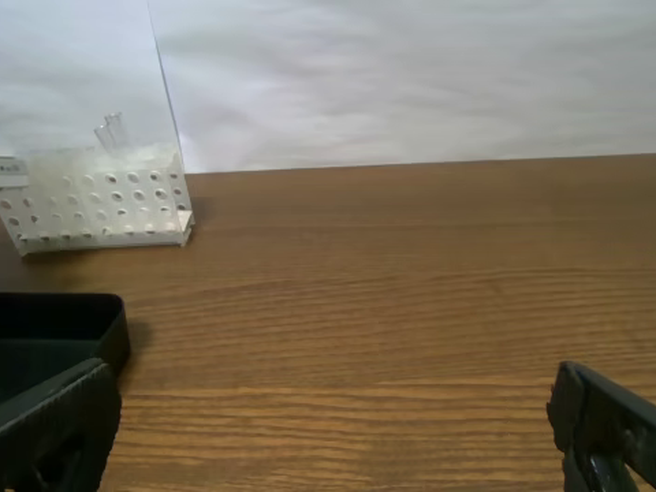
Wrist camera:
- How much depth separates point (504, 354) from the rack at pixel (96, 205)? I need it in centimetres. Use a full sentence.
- Behind point (504, 354), at a greater camera distance, sits the rack at pixel (96, 205), by 13.1 centimetres.
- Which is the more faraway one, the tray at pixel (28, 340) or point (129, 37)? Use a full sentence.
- Of the tray at pixel (28, 340) and point (129, 37), the camera is farther from point (129, 37).
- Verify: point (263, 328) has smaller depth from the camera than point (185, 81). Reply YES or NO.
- YES
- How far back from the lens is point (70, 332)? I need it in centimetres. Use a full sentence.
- The scene depth at point (70, 332) is 35.3 centimetres.
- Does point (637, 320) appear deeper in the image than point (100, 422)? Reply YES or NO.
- YES
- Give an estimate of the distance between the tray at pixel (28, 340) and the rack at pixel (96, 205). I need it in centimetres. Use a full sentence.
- Measured in 3D, the distance from the tray at pixel (28, 340) to the rack at pixel (96, 205) is 15.0 centimetres.
